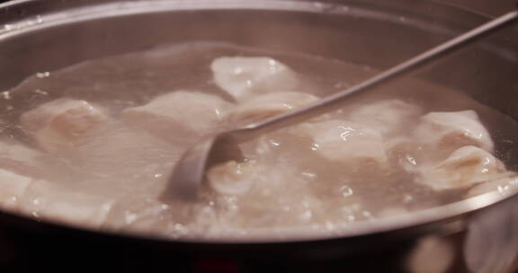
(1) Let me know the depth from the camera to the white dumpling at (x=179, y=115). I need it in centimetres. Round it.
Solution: 47
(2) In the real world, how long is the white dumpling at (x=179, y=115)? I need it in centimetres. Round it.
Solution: 6
